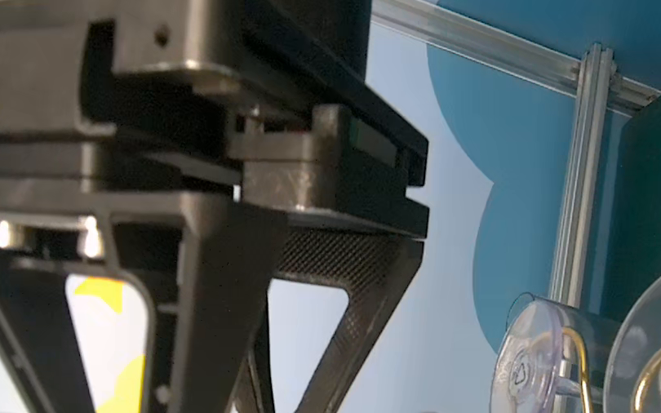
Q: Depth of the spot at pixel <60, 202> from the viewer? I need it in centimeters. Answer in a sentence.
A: Along the camera's viewing axis, the spot at pixel <60, 202> is 9 centimeters out.
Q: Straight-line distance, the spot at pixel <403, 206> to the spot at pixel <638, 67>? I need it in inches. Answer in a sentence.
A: The actual distance between the spot at pixel <403, 206> and the spot at pixel <638, 67> is close to 32 inches.
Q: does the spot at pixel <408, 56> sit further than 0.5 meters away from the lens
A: Yep
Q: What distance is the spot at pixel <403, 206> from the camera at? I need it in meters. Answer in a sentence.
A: From the viewpoint of this photo, the spot at pixel <403, 206> is 0.13 meters away.
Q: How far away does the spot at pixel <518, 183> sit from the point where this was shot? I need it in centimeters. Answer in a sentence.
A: Seen from the camera, the spot at pixel <518, 183> lies at a depth of 78 centimeters.
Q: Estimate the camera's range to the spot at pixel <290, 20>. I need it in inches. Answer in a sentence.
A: The spot at pixel <290, 20> has a depth from the camera of 4 inches.
